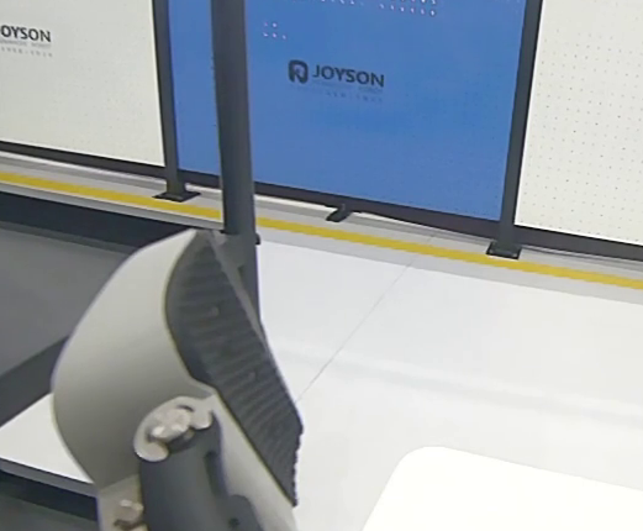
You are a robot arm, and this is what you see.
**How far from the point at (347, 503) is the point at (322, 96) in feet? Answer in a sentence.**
The segment joining the point at (322, 96) and the point at (347, 503) has a length of 5.4 feet.

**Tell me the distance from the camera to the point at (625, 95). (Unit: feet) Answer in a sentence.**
The distance between the camera and the point at (625, 95) comes out to 6.3 feet.

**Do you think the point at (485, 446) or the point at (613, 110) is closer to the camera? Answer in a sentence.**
In the comparison between the point at (485, 446) and the point at (613, 110), the closer to the camera is the point at (485, 446).

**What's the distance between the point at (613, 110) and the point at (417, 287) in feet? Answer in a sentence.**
The point at (417, 287) lies at a distance from the point at (613, 110) of about 3.2 feet.

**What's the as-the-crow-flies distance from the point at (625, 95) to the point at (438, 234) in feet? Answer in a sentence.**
The vector from the point at (625, 95) to the point at (438, 234) has a length of 3.2 feet.

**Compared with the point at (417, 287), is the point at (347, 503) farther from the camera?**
No

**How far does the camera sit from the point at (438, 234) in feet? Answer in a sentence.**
The range from the camera to the point at (438, 234) is 8.3 feet.

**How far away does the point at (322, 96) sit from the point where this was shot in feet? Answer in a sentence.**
The point at (322, 96) sits 7.9 feet from the camera.

